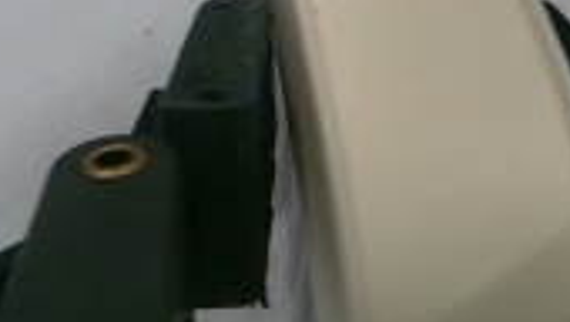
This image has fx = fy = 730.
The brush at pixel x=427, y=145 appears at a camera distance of 7.4 cm.
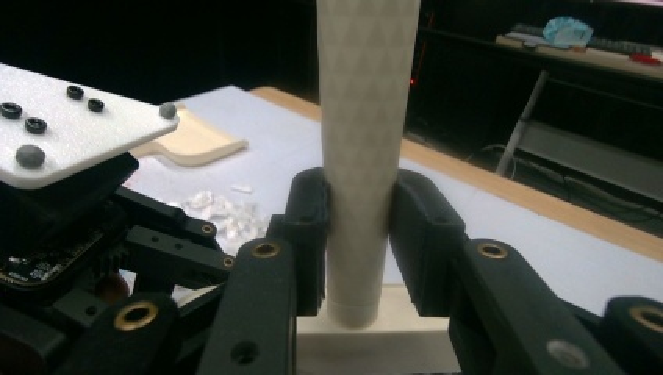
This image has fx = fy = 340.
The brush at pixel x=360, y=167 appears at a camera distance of 8.5 cm.
